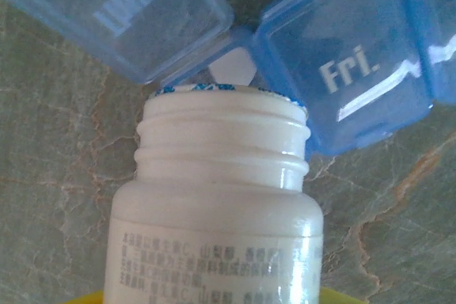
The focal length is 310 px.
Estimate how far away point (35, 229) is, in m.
0.154
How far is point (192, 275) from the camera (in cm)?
5.8
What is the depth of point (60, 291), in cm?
18.9
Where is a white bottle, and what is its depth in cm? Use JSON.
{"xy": [212, 286], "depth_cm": 5.8}
